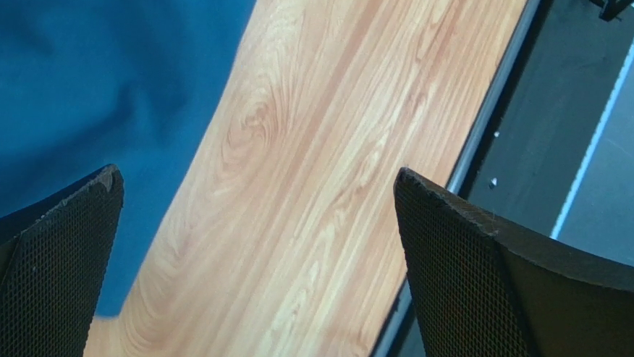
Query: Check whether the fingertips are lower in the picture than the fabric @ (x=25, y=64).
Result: Yes.
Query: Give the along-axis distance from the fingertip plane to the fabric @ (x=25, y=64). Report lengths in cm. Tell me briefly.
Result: Estimated 6.7 centimetres.
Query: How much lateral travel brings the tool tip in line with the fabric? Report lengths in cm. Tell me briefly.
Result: Should be 10.1 centimetres to the left.
